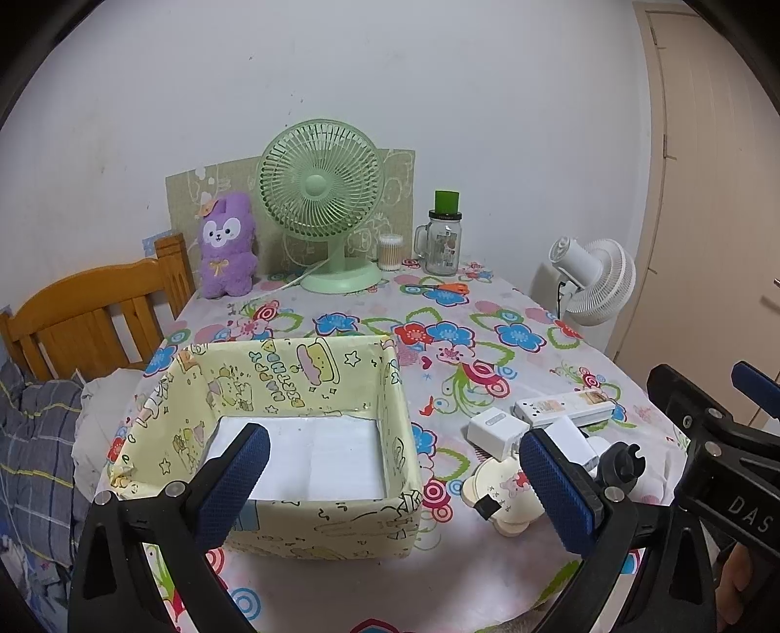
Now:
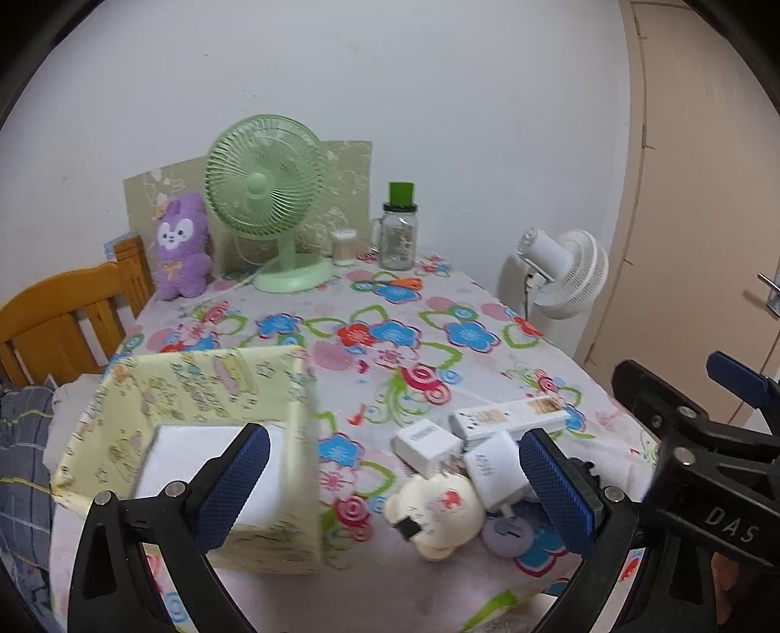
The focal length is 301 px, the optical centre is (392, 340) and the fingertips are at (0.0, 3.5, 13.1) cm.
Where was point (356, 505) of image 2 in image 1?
[435, 488]
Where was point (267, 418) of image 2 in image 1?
[345, 409]
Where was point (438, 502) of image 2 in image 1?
[512, 482]
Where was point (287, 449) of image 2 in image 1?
[398, 429]
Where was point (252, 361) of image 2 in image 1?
[338, 350]
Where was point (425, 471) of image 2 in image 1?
[500, 453]
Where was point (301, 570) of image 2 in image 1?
[395, 550]
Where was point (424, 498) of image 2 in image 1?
[499, 479]
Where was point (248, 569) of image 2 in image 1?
[339, 554]
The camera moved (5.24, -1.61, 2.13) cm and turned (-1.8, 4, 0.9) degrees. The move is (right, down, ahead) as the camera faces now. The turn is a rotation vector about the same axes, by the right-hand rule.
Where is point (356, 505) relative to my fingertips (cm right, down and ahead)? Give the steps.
In image 1: (435, 488)
Lens distortion: too large to triangulate
Depth: about 21.9 cm
Right of the camera: about -3.0 cm
Down from the camera: about 13.5 cm
From the fingertips = (right, down, depth) - fingertips = (-3.0, 13.5, 21.9) - (0.0, 3.5, 13.1) = (-3.0, 10.0, 8.8) cm
Would closing now pinch that exact spot? no
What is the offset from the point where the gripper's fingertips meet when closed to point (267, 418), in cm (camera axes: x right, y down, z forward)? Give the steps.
In image 1: (345, 409)
Lens distortion: too large to triangulate
Depth: about 26.0 cm
Right of the camera: about -11.8 cm
Down from the camera: about 7.4 cm
From the fingertips = (right, down, depth) - fingertips = (-11.8, 7.4, 26.0) - (0.0, 3.5, 13.1) = (-11.8, 3.9, 12.9) cm
Would closing now pinch that exact spot? no
